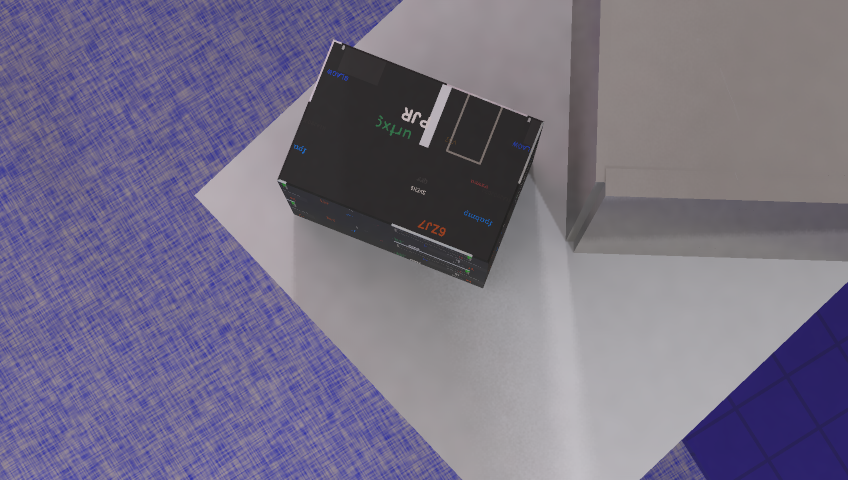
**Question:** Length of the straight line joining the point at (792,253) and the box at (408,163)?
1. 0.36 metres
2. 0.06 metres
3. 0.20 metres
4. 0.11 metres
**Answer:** 3.

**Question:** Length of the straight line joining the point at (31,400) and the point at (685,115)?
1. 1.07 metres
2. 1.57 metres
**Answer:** 1.

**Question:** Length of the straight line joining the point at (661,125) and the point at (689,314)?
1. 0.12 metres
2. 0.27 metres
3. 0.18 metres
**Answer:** 2.

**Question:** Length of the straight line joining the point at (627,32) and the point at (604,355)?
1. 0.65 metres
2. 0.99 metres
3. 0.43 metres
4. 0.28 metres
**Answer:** 4.

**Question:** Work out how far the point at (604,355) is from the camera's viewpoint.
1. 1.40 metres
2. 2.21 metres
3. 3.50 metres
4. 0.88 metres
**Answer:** 1.

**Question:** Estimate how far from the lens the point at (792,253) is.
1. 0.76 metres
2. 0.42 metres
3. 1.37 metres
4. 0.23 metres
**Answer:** 3.

